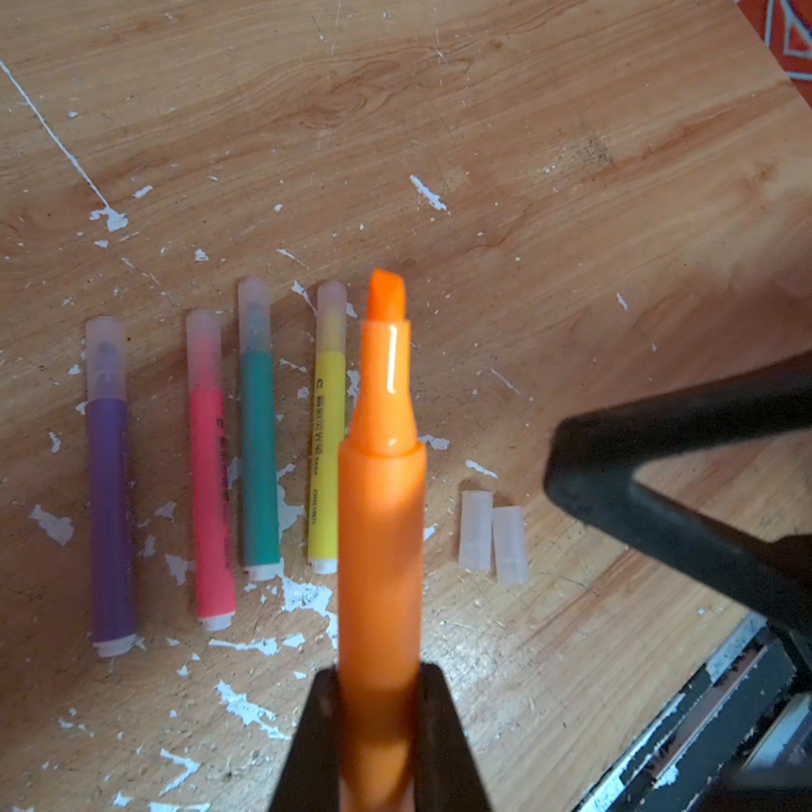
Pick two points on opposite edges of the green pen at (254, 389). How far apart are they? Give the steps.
Actual span ≈ 13.5 cm
Edges: (250, 277), (262, 580)
Apparent span = sqrt((262 - 250)^2 + (580 - 277)^2) = 303 px
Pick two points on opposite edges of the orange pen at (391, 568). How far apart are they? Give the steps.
Actual span ≈ 1.4 cm
Edges: (338, 568), (422, 568)
Apparent span = 422 - 338 = 84 px
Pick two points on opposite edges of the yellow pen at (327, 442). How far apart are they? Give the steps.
Actual span ≈ 13.4 cm
Edges: (323, 573), (332, 281)
Apparent span = sqrt((332 - 323)^2 + (573 - 281)^2) = 292 px
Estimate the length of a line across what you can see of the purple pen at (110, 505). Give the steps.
Actual span ≈ 13.4 cm
Edges: (104, 317), (115, 654)
Apparent span = sqrt((115 - 104)^2 + (654 - 317)^2) = 337 px
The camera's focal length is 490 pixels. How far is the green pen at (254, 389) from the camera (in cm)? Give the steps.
Depth = focal length * actual span / apparent span = 490 * 13.5 / 303 = 21.8 cm
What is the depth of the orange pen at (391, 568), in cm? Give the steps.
Depth = focal length * actual span / apparent span = 490 * 1.4 / 84 = 8.2 cm
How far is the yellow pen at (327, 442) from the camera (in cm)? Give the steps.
Depth = focal length * actual span / apparent span = 490 * 13.4 / 292 = 22.5 cm
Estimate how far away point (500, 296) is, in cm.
29.0
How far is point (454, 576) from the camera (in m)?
0.243
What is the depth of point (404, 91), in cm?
30.9
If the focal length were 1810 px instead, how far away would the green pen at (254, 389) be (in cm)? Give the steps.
Depth = focal length * actual span / apparent span = 1810 * 13.5 / 303 = 80.6 cm
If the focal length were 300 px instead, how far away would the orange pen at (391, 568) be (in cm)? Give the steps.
Depth = focal length * actual span / apparent span = 300 * 1.4 / 84 = 5.0 cm
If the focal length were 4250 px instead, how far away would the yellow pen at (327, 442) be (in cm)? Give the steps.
Depth = focal length * actual span / apparent span = 4250 * 13.4 / 292 = 195.0 cm
